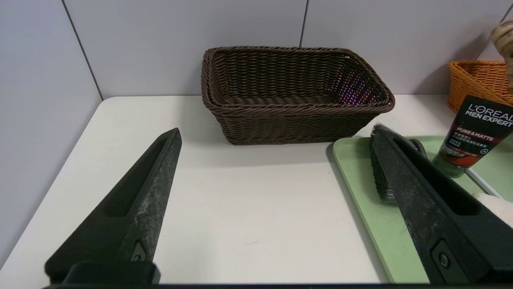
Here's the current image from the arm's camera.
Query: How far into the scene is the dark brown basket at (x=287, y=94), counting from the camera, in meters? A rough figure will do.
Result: 0.55m
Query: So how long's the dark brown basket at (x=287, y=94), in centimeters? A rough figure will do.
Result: 29cm
